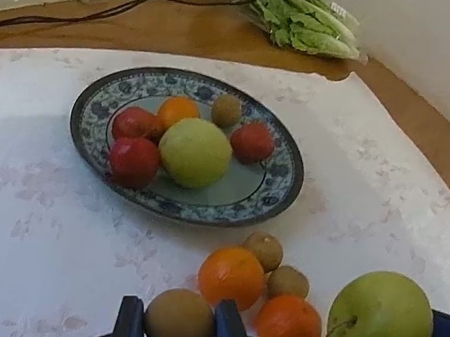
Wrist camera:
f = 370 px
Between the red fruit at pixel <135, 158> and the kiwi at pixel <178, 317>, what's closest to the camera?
The kiwi, it seems.
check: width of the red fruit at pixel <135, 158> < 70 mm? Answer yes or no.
Yes
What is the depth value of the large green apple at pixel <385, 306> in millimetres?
Roughly 113 mm.
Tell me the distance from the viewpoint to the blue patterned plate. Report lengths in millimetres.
Roughly 256 mm.
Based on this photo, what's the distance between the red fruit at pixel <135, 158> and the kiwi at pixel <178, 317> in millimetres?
Straight line: 123 mm.
